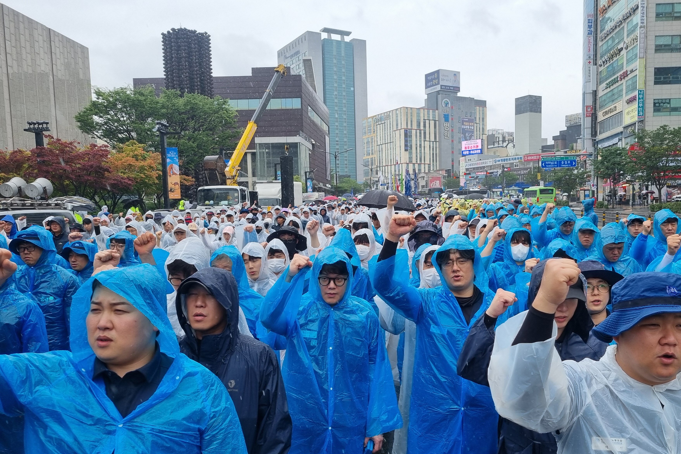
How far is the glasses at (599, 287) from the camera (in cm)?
300.8
